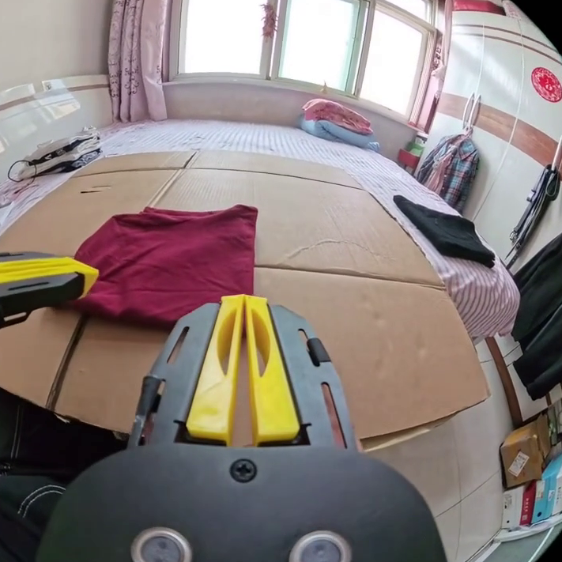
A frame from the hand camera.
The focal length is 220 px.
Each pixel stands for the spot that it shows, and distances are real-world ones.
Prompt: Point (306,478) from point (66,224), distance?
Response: 22.6 inches

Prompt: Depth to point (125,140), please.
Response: 37.6 inches

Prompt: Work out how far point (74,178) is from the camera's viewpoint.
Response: 20.4 inches

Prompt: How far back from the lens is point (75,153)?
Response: 23.3 inches

